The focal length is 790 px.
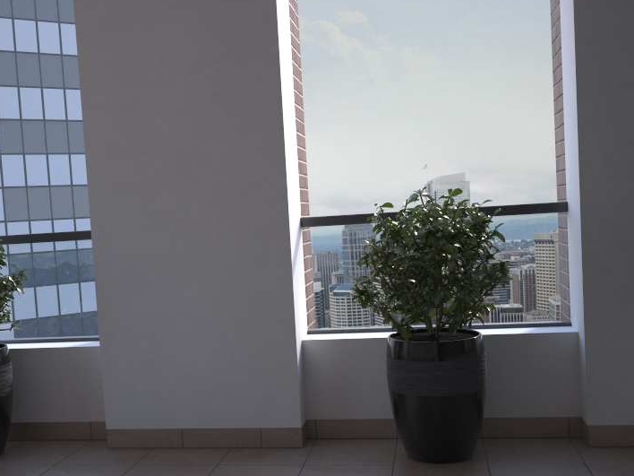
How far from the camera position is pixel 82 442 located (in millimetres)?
4061

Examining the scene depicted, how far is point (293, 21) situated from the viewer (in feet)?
13.7

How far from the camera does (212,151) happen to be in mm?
3790

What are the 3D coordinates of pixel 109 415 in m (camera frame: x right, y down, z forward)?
(-1.04, 0.89, 3.91)

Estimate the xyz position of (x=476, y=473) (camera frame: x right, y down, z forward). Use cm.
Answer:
(66, 98, 330)

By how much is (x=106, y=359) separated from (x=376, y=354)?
135cm

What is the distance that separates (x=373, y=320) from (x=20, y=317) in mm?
1963

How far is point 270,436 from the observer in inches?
150

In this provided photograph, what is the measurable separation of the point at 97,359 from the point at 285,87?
1.70 meters

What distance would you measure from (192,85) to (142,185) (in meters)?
0.53

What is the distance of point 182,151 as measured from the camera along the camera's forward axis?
3.81 metres

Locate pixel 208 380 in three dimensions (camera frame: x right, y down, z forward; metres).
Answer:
(-0.53, 0.70, 3.83)

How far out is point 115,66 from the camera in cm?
384

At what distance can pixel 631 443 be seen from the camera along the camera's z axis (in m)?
3.57

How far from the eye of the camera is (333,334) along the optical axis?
403cm

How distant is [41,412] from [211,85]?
194cm

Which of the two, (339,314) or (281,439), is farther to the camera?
(339,314)

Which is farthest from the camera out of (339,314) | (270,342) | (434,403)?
(339,314)

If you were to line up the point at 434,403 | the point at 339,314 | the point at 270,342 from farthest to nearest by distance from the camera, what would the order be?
the point at 339,314 → the point at 270,342 → the point at 434,403

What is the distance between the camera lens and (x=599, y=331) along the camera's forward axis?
3.57m

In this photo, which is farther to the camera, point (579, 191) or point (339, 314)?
point (339, 314)

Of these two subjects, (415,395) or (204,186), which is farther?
(204,186)

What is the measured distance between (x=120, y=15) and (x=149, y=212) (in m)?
0.95
